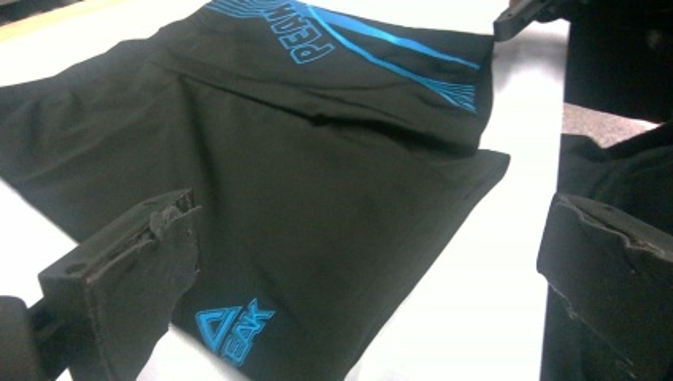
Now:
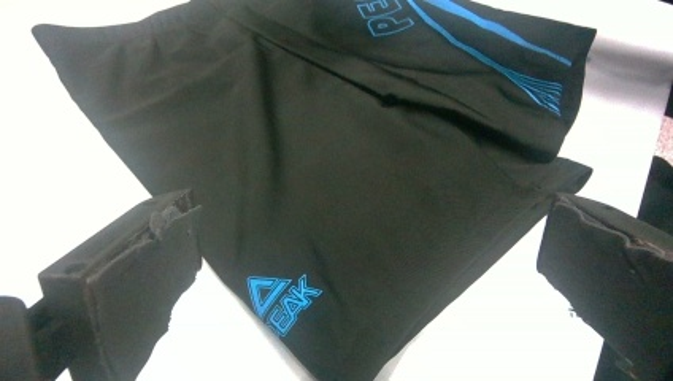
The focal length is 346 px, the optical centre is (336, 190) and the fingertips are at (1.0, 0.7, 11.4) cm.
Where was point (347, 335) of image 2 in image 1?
[305, 350]
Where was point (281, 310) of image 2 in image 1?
[235, 339]
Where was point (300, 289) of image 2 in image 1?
[252, 314]
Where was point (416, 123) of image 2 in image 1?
[347, 137]
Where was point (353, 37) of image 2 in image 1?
[278, 66]
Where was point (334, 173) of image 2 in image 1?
[274, 197]
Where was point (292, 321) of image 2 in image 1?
[247, 348]
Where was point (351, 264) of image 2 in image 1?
[301, 279]
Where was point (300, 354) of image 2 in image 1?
out of view
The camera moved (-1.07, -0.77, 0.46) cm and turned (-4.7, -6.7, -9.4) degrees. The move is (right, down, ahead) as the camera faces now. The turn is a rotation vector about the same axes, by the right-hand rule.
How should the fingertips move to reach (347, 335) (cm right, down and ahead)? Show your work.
Same point in image 1: (305, 350)
Lens distortion: small
With the camera's turn undone = (305, 350) rotated by (4.7, 6.7, 9.4) degrees = (323, 312)
Shift in x = 323 - 347 = -24 px
Pixels from centre = 323 - 336 = -13 px
Depth = (focal length · move right - pixels from centre · move ahead) / shift = (346 · (-1.07) - (-13) · 0.46) / (-24) = (-370.22 - (-5.98)) / (-24) = -364.24 / (-24) = 15.2 cm
Right of the camera = (x - centre x) · depth / focal length = (347 - 336) · 15.2 / 346 = 0.5 cm
Down from the camera = (y - centre y) · depth / focal length = (335 - 190) · 15.2 / 346 = 6.4 cm
From the fingertips = (right, down, depth) - fingertips = (0.5, 6.4, 15.2) - (1.0, 0.7, 11.4) = (-0.5, 5.7, 3.8) cm
Would the fingertips close on that exact spot? no
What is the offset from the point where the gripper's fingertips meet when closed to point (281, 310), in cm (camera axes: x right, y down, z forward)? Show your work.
Same point in image 1: (235, 339)
Lens distortion: small
With the camera's turn undone = (235, 339) rotated by (4.7, 6.7, 9.4) degrees = (261, 289)
Shift in y = 289 - 310 = -21 px
Pixels from centre = 289 - 190 = 99 px
Depth = (focal length · move down - pixels from centre · move ahead) / shift = (346 · (-0.77) - 99 · 0.46) / (-21) = (-266.42 - 45.54) / (-21) = -311.96 / (-21) = 14.9 cm
Right of the camera = (x - centre x) · depth / focal length = (281 - 336) · 14.9 / 346 = -2.4 cm
Down from the camera = (y - centre y) · depth / focal length = (310 - 190) · 14.9 / 346 = 5.2 cm
From the fingertips = (right, down, depth) - fingertips = (-2.4, 5.2, 14.9) - (1.0, 0.7, 11.4) = (-3.4, 4.5, 3.5) cm
Would the fingertips close on that exact spot? no
